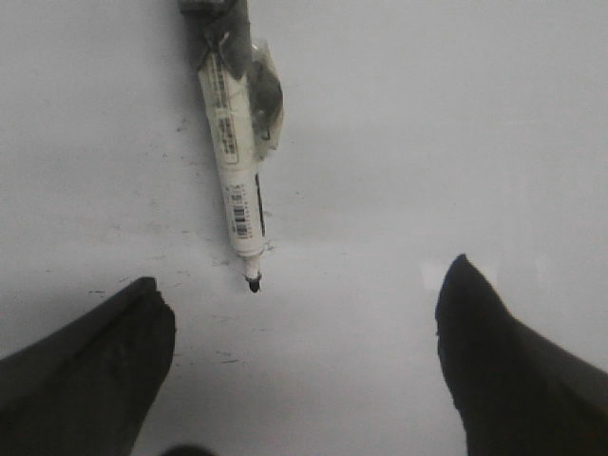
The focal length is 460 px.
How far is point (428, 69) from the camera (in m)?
0.178
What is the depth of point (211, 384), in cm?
25.7
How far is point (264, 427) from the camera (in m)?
0.274
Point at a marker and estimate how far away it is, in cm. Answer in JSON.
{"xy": [237, 73], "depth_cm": 15.6}
